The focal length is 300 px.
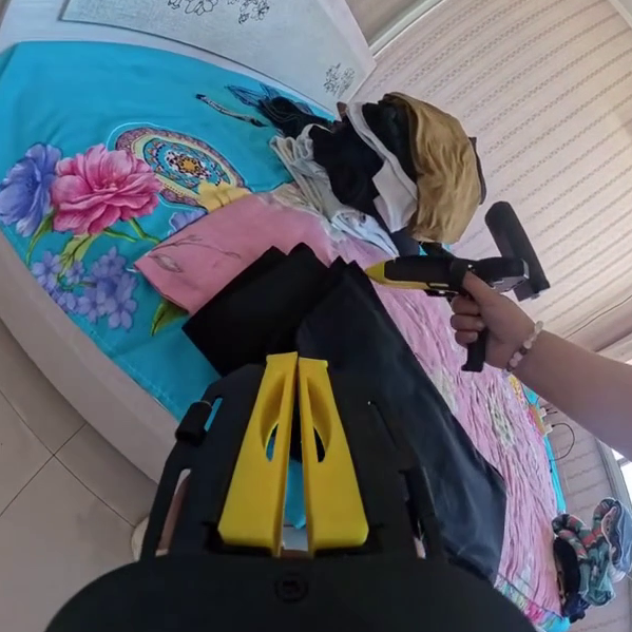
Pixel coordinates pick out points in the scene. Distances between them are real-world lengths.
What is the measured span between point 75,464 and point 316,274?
0.724 meters

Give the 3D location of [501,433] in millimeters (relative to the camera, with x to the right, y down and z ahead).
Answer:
(574, 339, 762)

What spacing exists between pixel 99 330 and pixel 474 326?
389mm

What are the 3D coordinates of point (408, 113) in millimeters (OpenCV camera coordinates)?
(187, -412, 516)

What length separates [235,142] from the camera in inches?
21.79

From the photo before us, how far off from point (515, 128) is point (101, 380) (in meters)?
2.655

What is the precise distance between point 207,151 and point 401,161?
1.146 ft

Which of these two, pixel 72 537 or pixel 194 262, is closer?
pixel 194 262

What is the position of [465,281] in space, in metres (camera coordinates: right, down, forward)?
(0.154, -0.039, 0.287)

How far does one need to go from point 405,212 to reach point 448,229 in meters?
0.106

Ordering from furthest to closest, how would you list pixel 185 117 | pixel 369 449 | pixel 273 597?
pixel 185 117 → pixel 369 449 → pixel 273 597

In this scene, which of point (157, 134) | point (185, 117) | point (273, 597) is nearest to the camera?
point (273, 597)

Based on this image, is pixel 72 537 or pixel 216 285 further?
pixel 72 537

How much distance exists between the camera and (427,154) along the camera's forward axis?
52.0 cm

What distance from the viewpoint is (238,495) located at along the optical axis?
0.062m

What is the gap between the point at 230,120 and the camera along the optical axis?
622 millimetres

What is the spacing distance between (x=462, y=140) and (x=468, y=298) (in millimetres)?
537

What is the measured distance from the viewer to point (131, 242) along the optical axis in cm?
26.8

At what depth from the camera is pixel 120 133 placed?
1.061ft

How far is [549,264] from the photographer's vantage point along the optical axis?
2012mm

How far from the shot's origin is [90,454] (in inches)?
21.92

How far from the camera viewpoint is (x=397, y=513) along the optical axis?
0.195 ft

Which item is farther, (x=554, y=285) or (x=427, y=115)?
(x=554, y=285)
